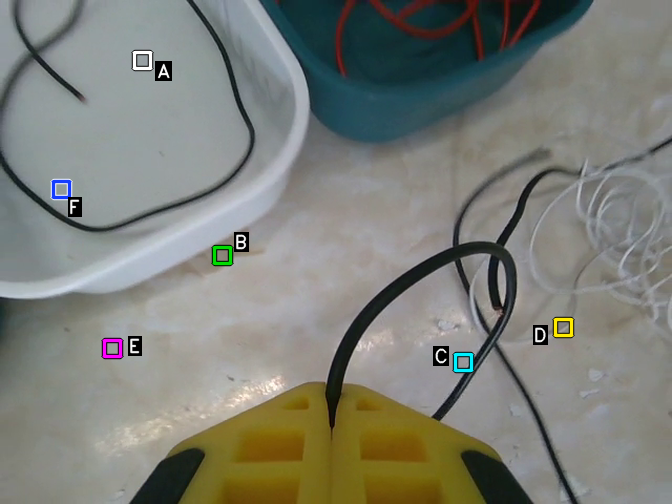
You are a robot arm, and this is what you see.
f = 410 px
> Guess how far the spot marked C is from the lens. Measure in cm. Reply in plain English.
21.4cm.
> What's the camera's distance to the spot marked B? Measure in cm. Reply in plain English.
22.2cm from the camera.
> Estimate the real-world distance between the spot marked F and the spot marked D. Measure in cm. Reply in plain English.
Estimated: 28.3cm.
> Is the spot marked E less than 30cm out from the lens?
yes
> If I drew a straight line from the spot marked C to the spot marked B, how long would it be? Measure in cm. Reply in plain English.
Best guess: 13.9cm.
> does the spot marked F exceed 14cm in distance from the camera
yes
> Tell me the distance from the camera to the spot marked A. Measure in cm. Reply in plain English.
Looks like 24.6cm.
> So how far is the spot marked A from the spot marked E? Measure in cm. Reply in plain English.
Around 16.9cm.
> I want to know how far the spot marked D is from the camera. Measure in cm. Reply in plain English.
Close to 22.1cm.
